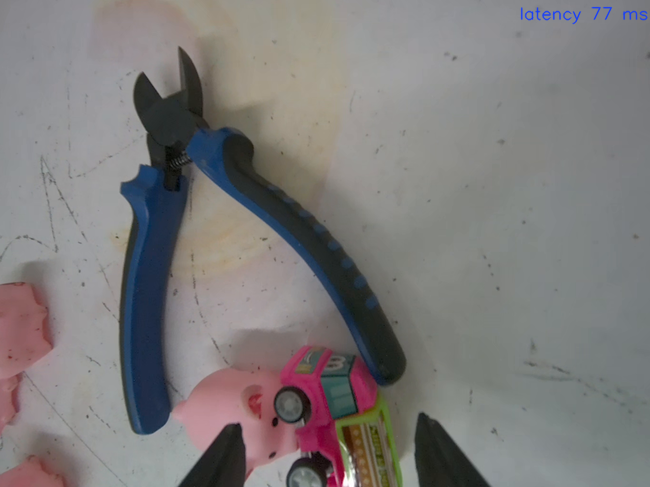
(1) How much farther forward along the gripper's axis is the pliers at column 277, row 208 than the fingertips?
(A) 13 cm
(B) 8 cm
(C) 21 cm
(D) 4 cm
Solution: (D) 4 cm
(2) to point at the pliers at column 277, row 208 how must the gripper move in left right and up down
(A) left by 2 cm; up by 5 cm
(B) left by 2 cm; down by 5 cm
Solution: (A) left by 2 cm; up by 5 cm
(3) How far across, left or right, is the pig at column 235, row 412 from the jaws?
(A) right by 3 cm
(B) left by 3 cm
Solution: (B) left by 3 cm
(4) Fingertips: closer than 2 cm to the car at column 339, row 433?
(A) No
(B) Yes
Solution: (B) Yes
